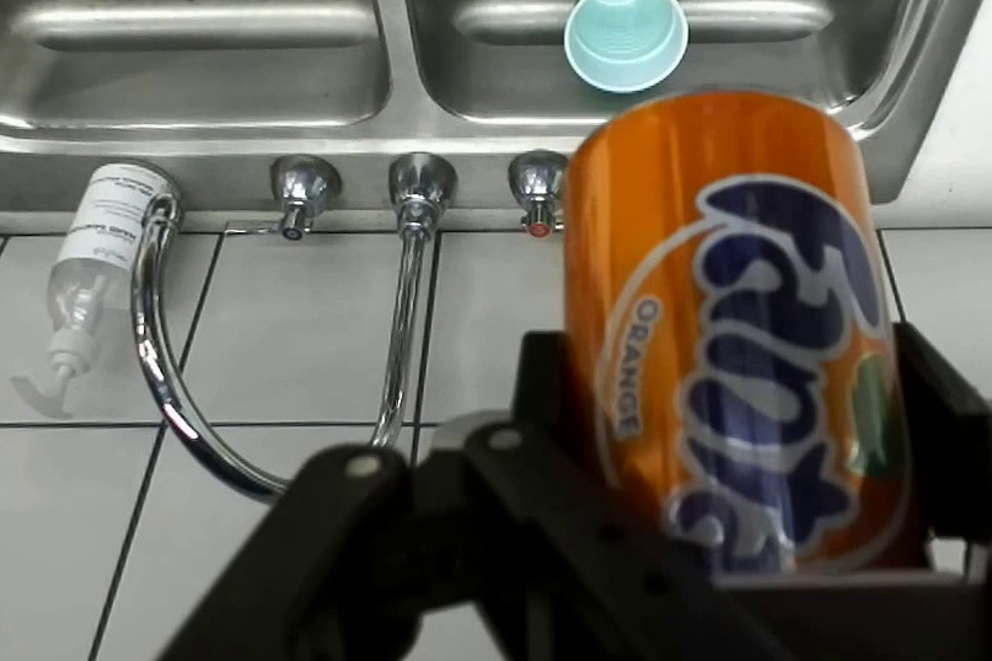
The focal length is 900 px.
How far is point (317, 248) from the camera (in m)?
0.83
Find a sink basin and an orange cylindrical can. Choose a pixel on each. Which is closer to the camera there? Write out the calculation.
Sink basin: pixel (203, 11), depth ~ 77.9 cm
Orange cylindrical can: pixel (727, 310), depth ~ 13.2 cm
Comparison: 13.2 < 77.9
Closer: orange cylindrical can
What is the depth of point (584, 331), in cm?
14.7
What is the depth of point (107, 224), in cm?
71.5
